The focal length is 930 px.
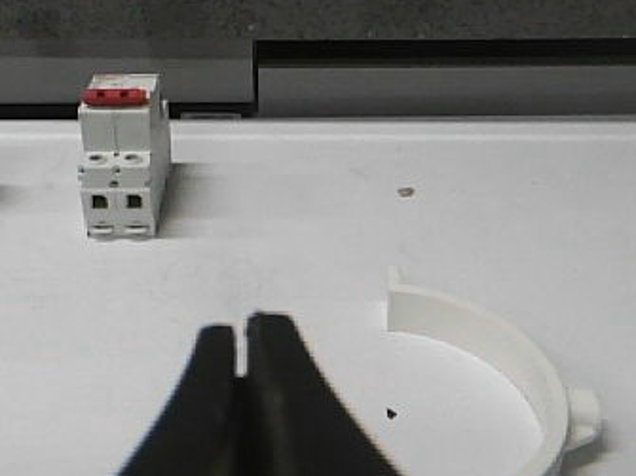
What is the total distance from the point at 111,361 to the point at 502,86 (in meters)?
0.31

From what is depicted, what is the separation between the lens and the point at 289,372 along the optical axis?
3.92 inches

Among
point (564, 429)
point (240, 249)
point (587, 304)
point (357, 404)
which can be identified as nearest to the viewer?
point (564, 429)

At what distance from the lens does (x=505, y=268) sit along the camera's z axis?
45.3cm

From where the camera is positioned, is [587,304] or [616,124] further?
[616,124]

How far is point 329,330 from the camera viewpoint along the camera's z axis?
1.354 ft

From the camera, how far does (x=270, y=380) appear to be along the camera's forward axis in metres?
0.10

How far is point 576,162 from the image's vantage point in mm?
539

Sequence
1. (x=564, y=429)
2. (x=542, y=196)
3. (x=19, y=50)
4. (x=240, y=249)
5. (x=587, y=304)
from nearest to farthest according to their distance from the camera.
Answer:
(x=564, y=429)
(x=587, y=304)
(x=240, y=249)
(x=542, y=196)
(x=19, y=50)

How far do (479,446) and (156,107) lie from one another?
0.733 ft

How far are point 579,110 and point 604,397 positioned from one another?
254 mm

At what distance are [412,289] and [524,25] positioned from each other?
0.680ft

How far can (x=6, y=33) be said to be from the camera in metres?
0.54

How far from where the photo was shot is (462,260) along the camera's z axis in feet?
1.50

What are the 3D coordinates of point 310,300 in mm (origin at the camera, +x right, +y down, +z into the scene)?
(-4, 28, 430)

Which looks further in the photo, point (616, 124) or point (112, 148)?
point (616, 124)

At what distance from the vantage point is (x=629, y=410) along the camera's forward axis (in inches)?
14.86

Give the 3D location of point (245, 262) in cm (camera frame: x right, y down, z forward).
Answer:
(-3.5, 1.2, 45.4)

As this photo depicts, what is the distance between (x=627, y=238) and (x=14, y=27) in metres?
0.36

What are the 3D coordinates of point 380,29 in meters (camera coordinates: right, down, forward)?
(0.037, -0.121, 0.536)

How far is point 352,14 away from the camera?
531mm

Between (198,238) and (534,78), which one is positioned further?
(534,78)

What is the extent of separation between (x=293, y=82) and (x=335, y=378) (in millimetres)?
244
